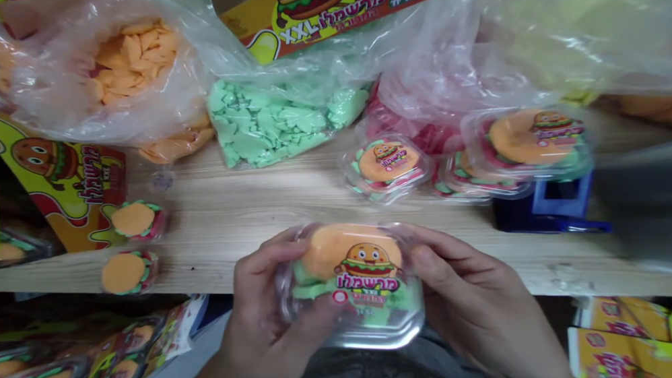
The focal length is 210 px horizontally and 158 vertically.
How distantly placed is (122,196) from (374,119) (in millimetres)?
429

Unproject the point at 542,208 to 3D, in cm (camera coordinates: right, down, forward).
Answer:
(22.0, 2.7, 26.6)

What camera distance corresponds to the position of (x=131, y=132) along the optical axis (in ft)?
0.727

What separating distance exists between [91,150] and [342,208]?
40.1cm

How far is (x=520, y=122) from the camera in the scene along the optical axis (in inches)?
7.26

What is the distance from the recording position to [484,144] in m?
0.200

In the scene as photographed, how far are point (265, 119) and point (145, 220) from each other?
0.250 meters

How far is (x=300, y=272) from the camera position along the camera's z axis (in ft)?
0.421

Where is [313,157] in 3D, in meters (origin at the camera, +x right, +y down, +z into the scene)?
(-0.035, -0.064, 0.323)

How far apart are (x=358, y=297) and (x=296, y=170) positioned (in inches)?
9.90

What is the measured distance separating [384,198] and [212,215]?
0.255 meters

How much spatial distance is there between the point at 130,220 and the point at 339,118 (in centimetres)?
34.8

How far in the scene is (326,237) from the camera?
5.03 inches

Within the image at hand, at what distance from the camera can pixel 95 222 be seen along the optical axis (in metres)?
0.254

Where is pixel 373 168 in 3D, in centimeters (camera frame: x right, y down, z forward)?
(3.9, -2.9, 23.2)

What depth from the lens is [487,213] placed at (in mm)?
311

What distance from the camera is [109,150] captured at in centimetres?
30.4

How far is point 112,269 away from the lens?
246 millimetres
